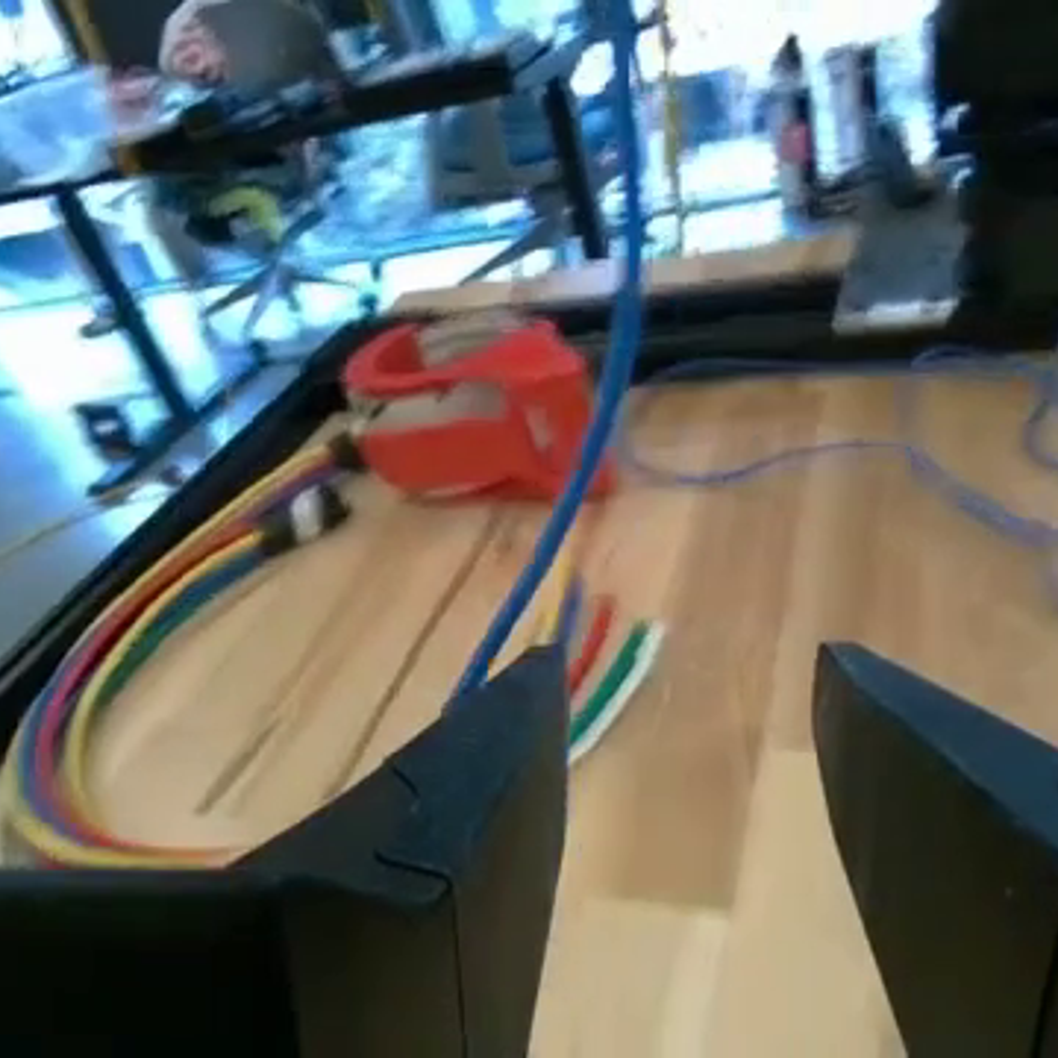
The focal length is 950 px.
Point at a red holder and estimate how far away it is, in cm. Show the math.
Position in the image: (495, 454)
Edges: (467, 354), (467, 495)
Apparent span = 495 - 354 = 141 px
Actual span ≈ 6.0 cm
Depth = focal length × actual span / apparent span = 950 × 6.0 / 141 = 40.4 cm
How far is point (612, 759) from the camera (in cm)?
28.7
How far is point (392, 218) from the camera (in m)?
3.578
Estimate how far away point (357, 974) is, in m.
0.044
